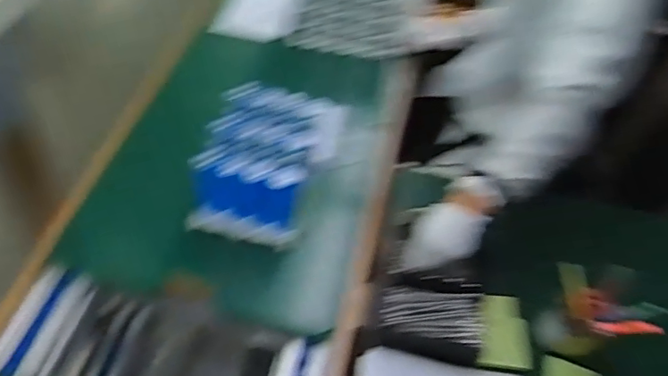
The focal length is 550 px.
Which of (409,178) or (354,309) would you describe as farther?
(409,178)

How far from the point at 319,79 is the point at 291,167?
376mm

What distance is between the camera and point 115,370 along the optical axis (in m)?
1.197

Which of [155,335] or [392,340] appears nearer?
[392,340]

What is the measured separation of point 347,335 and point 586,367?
0.382 metres

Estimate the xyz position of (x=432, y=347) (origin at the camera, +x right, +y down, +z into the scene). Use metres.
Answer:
(0.154, 0.256, 0.877)

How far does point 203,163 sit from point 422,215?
1.223ft

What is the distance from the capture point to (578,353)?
2.923ft

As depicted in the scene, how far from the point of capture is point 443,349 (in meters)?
0.875

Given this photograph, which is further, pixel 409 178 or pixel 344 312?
pixel 409 178

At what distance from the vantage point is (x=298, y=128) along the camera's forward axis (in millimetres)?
968

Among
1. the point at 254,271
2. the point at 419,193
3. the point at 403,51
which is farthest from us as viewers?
the point at 403,51

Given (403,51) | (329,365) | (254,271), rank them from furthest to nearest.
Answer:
(403,51) > (254,271) > (329,365)

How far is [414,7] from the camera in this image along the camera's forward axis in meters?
1.591

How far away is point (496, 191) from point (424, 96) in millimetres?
601

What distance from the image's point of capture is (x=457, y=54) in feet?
4.665

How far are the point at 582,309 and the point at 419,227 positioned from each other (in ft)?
0.941

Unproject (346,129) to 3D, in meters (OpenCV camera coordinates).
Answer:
(0.021, -0.114, 1.133)

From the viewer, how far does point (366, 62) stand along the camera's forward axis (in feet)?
4.331

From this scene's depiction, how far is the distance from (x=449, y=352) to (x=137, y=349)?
0.757m

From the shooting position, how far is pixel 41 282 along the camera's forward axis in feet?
2.862

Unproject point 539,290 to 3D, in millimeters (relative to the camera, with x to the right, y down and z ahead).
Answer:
(329, 169, 919)

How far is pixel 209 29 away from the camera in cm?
138.3
